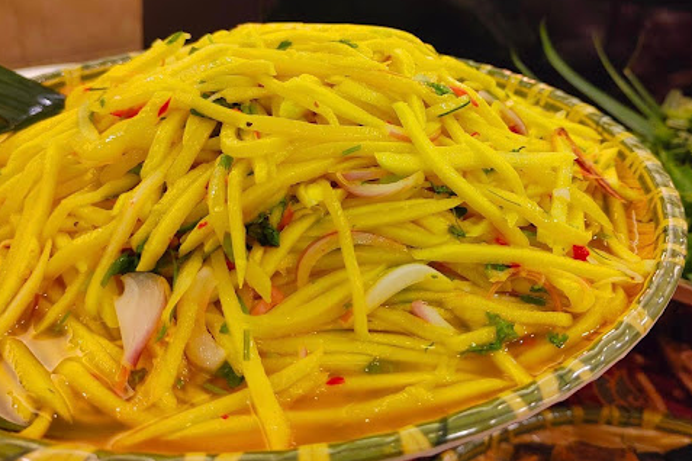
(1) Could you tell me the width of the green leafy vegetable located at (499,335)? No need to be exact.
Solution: 13 mm
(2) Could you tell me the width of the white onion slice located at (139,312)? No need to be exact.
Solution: 15 mm
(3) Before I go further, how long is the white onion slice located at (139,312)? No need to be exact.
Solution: 33 mm
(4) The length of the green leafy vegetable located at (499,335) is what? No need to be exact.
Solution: 19 mm
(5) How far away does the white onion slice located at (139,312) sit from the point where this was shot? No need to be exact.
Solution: 298 mm
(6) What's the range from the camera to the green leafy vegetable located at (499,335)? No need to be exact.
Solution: 315 mm
